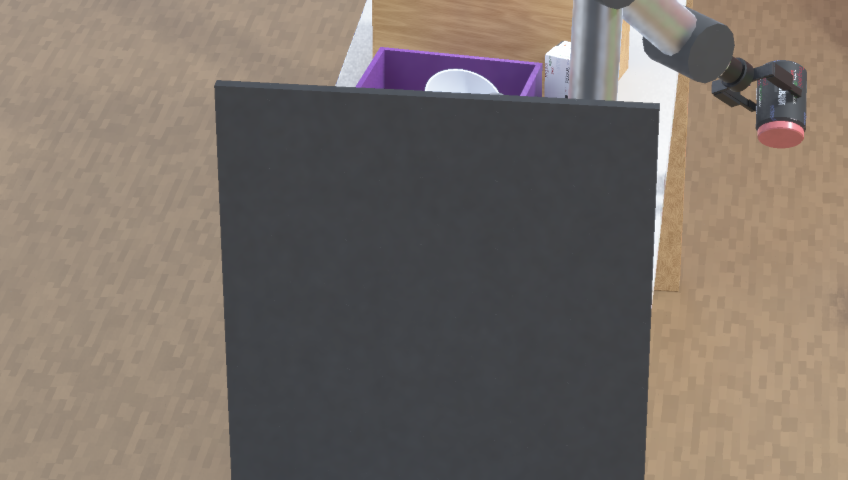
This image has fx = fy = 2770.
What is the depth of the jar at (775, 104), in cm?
470.9
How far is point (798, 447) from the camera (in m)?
5.723
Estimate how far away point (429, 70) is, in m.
5.013
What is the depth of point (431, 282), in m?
4.257
